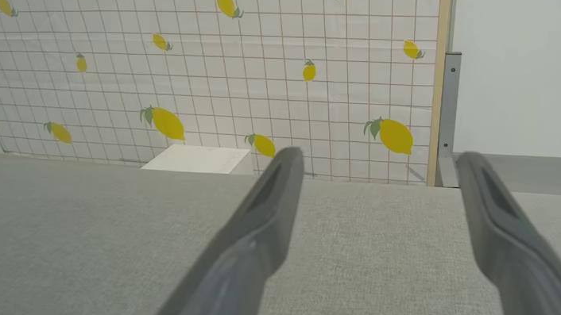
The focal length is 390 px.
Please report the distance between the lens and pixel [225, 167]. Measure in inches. 38.8 in
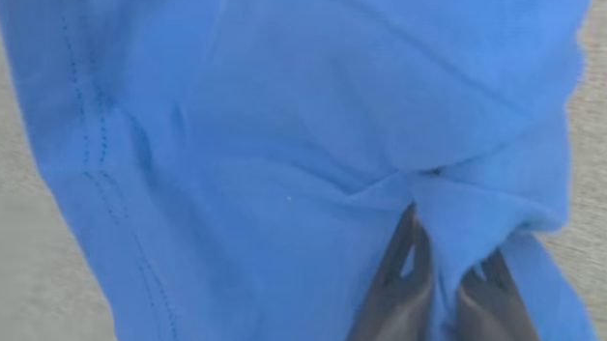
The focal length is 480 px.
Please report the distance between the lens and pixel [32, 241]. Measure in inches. 9.0 in
